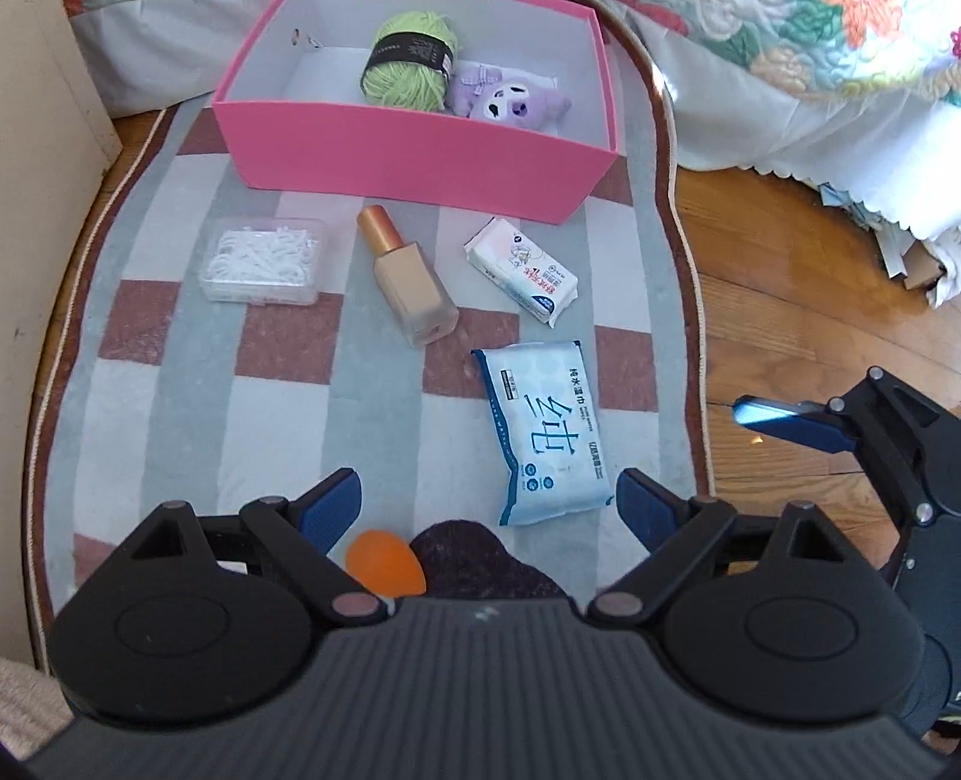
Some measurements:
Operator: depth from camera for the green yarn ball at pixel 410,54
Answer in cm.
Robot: Close to 30.6 cm.
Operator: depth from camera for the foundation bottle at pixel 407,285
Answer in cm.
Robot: Close to 30.7 cm.
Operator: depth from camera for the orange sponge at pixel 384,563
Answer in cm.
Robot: Close to 25.9 cm.
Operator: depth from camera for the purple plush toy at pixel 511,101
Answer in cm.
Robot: Close to 35.2 cm.
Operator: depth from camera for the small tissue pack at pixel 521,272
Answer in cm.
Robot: Close to 34.2 cm.
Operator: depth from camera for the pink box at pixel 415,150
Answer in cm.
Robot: Close to 28.5 cm.
